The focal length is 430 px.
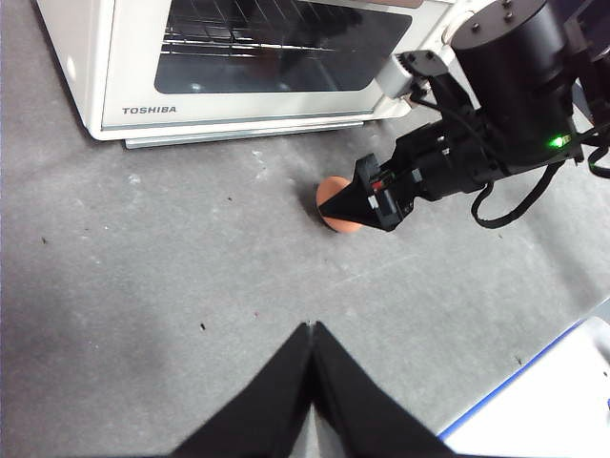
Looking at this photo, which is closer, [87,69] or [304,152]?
[87,69]

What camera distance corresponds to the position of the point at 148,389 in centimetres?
28.1

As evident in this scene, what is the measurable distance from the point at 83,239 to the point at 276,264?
150 millimetres

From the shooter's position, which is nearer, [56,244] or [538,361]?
[56,244]

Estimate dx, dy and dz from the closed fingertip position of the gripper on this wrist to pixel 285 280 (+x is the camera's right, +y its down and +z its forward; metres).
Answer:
(-0.024, 0.014, 0.248)

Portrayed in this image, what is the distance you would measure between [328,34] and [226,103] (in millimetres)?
101

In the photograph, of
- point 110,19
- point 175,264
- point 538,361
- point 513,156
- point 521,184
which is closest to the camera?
point 110,19

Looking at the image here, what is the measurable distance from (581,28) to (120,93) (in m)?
0.303

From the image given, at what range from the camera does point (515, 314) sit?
47.7cm

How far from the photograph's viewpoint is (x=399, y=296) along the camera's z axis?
419mm

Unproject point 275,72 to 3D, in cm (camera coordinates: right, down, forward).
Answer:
(-3.0, -13.2, 36.5)

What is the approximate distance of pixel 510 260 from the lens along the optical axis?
0.528 meters

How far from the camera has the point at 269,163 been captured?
436mm

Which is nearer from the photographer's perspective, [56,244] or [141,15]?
[141,15]

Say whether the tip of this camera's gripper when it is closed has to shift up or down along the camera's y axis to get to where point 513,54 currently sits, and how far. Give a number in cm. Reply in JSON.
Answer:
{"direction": "up", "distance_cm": 13.4}

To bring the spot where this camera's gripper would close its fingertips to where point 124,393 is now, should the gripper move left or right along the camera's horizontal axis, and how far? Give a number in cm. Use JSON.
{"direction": "left", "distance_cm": 11.9}

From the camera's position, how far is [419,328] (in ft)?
1.337

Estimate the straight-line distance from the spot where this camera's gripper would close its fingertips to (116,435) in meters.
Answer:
0.204

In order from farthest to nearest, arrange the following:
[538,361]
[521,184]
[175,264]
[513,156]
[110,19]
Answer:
[521,184] > [538,361] > [175,264] > [513,156] > [110,19]

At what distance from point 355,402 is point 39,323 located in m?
0.267

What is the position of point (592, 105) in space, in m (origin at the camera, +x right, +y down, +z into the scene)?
(0.173, -0.076, 0.268)

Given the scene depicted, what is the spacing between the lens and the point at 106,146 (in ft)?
1.193

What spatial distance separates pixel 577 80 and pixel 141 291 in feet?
1.069

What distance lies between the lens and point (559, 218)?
25.07 inches

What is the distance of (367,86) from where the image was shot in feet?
1.477

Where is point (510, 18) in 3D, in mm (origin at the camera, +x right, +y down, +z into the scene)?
(118, -126, 259)

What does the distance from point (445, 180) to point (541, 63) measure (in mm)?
109
